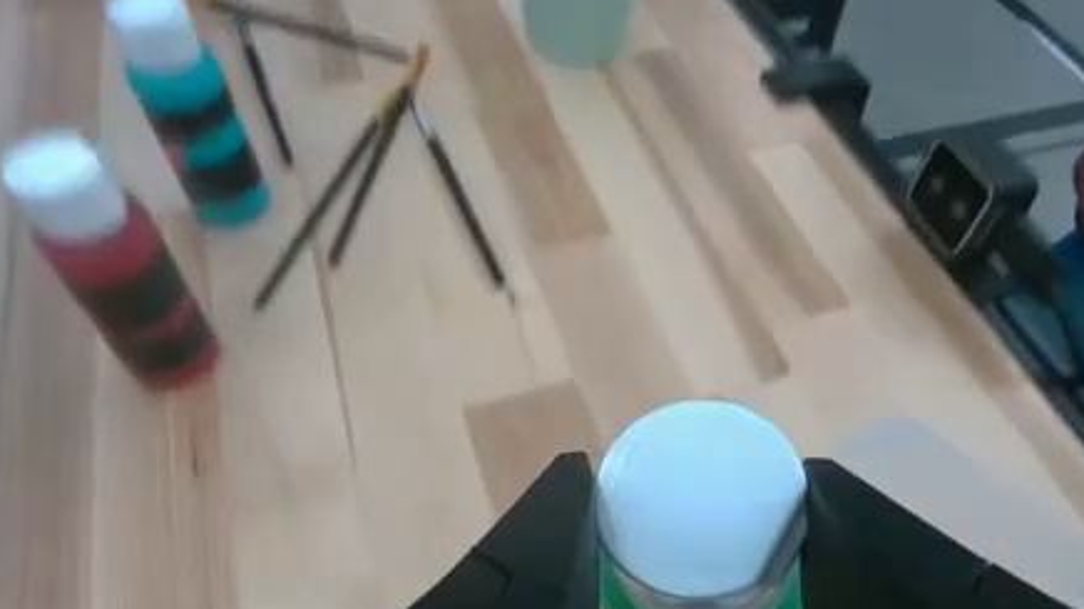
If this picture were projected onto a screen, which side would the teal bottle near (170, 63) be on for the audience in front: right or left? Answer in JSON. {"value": "left"}
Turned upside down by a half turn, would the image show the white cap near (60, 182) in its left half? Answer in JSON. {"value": "no"}
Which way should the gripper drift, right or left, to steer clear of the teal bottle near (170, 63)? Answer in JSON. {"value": "right"}
